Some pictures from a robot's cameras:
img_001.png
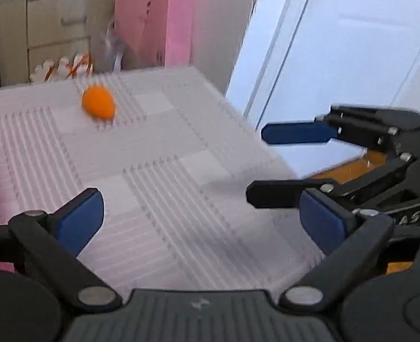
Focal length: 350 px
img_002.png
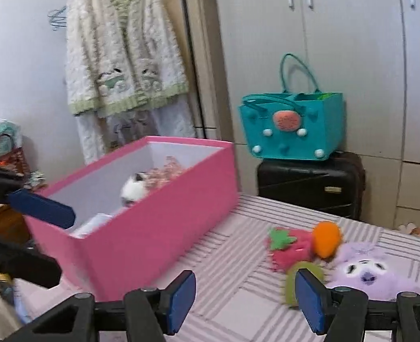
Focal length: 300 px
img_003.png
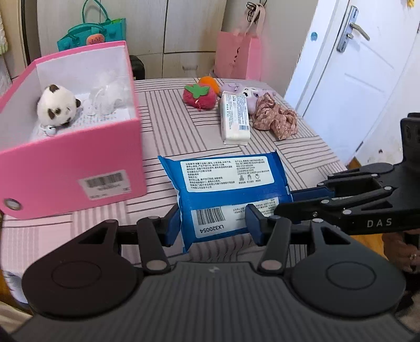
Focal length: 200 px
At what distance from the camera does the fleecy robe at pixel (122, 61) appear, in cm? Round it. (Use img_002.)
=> 120 cm.
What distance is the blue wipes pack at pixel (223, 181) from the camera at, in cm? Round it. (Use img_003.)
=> 17 cm.
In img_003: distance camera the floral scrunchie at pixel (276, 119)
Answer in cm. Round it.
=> 34 cm.
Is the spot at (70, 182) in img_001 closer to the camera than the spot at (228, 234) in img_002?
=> Yes.
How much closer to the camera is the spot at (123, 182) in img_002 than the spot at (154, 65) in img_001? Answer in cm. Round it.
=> 34 cm.
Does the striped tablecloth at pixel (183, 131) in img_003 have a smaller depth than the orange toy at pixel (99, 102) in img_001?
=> Yes.
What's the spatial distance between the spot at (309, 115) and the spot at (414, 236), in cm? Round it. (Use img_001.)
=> 106 cm.
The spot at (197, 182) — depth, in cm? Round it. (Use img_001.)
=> 43 cm.
